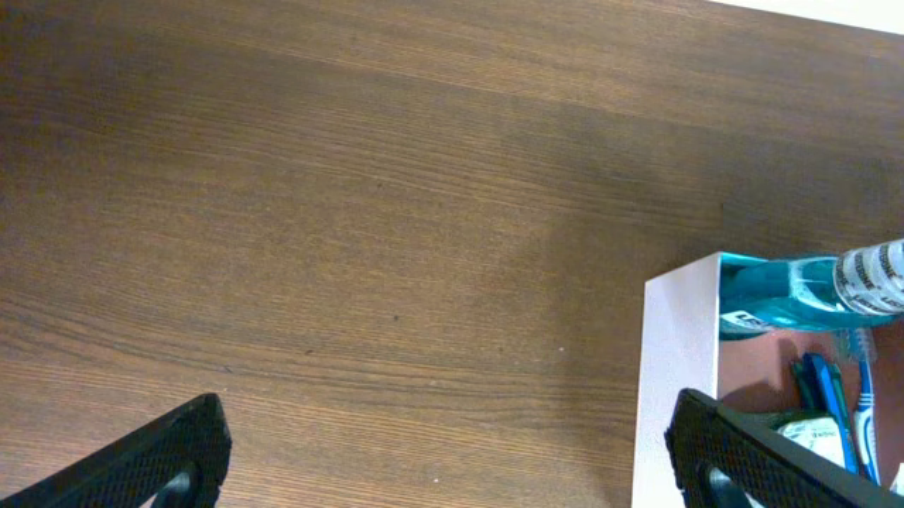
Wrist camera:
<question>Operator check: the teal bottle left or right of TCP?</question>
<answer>right</answer>
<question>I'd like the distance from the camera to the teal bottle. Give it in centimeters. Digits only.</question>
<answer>22.9</answer>
